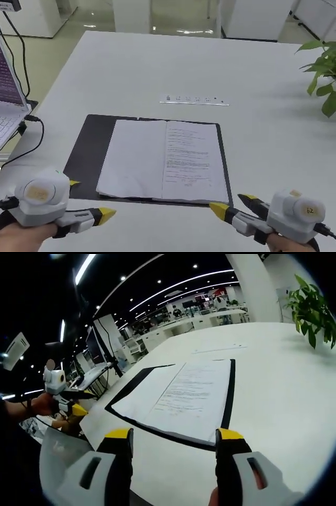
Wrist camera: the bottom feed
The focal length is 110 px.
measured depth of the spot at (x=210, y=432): 180 millimeters
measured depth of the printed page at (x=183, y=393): 302 millimeters
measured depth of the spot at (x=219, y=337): 612 millimeters
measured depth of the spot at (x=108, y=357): 677 millimeters
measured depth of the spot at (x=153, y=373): 517 millimeters
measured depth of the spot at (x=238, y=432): 163 millimeters
